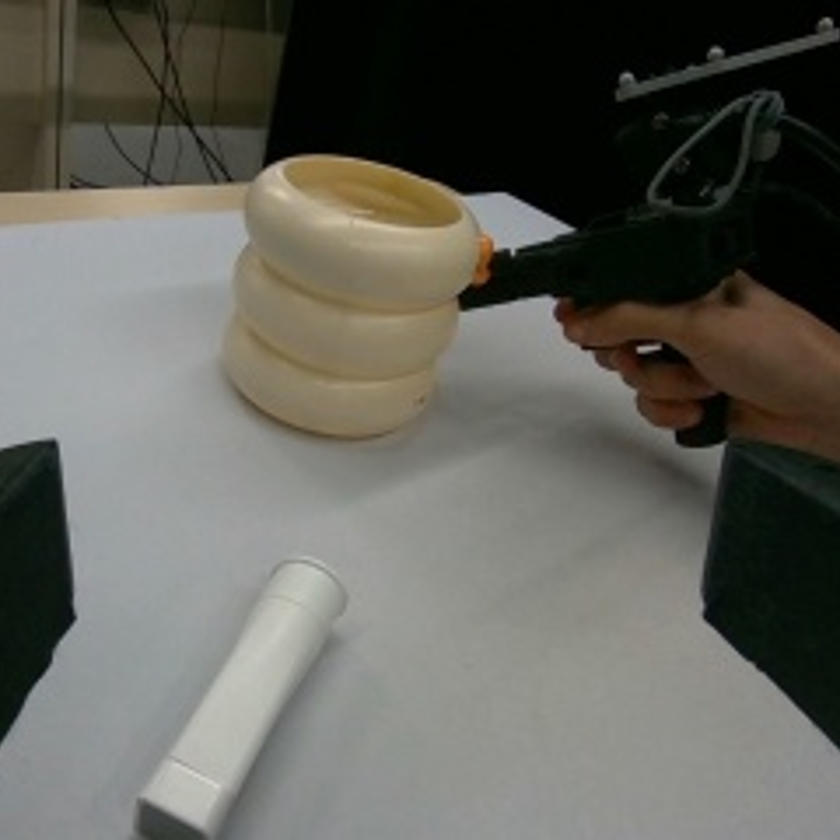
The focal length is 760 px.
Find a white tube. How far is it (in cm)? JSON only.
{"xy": [187, 796], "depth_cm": 18.0}
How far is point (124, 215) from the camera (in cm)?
54.6
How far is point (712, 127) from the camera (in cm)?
28.8
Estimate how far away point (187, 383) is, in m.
0.357
